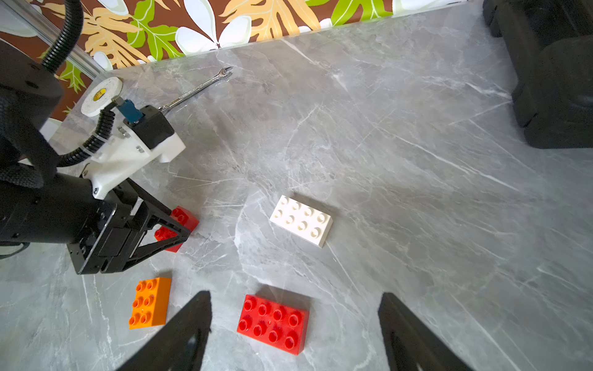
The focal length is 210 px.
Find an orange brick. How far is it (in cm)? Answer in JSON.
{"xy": [151, 303], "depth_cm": 24.2}
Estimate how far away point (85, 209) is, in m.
0.185
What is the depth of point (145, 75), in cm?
53.5
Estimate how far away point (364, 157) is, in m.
0.259
